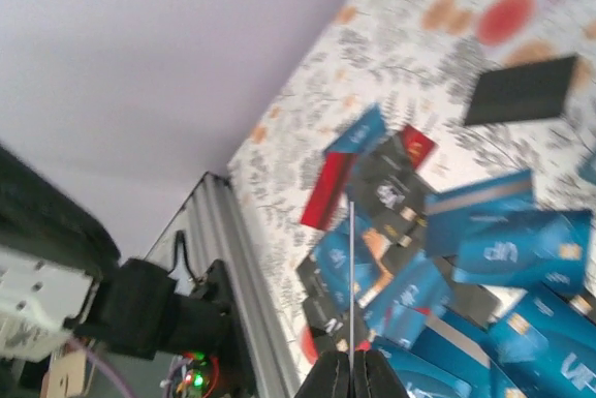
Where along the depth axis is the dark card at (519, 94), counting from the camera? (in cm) approximately 33.8 centimeters
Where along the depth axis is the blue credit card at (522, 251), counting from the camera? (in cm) approximately 28.3 centimeters
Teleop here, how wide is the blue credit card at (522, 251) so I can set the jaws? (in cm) approximately 5.2 centimeters
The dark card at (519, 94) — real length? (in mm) approximately 77 millimeters
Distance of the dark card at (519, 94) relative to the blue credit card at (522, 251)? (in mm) approximately 129 millimeters
